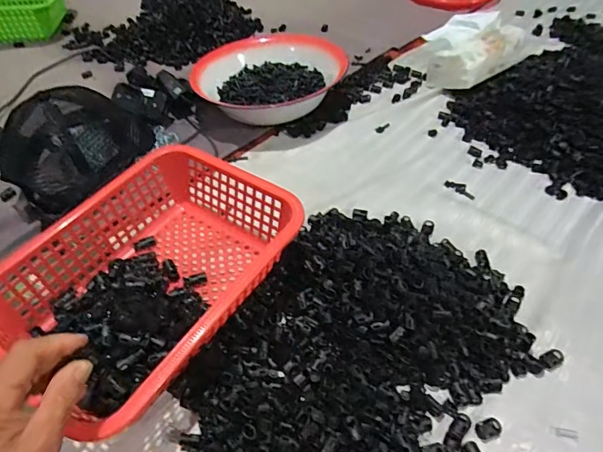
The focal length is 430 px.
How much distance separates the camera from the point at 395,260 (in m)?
0.467

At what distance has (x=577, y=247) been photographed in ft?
1.758

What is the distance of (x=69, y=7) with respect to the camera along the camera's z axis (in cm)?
104.2

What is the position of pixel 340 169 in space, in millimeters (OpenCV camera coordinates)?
(55, -82, 634)

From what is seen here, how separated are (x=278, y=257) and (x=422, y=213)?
207 mm

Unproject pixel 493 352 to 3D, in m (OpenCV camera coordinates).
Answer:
(0.183, 0.122, 0.430)

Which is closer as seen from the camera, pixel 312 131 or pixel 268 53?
pixel 312 131

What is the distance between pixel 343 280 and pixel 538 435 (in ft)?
0.703

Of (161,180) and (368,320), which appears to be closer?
(368,320)

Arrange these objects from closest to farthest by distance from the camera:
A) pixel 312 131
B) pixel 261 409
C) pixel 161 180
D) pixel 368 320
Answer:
pixel 261 409 → pixel 368 320 → pixel 161 180 → pixel 312 131

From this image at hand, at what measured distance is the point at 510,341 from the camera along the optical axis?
43.6 cm

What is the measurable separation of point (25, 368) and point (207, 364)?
0.180m

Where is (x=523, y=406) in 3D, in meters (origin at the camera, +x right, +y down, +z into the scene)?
(0.200, 0.163, 0.408)

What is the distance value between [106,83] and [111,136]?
28.7cm

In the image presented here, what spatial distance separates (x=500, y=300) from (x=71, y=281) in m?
0.468

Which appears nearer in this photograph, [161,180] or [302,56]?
[161,180]

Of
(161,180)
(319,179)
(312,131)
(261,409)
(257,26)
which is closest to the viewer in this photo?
(261,409)

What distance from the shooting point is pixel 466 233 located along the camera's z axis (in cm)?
55.2

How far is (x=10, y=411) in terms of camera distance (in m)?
0.240

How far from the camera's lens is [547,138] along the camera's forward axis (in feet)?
2.134

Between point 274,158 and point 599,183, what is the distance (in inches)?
17.27

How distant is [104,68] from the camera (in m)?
0.831

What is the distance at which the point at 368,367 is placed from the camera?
1.324 ft
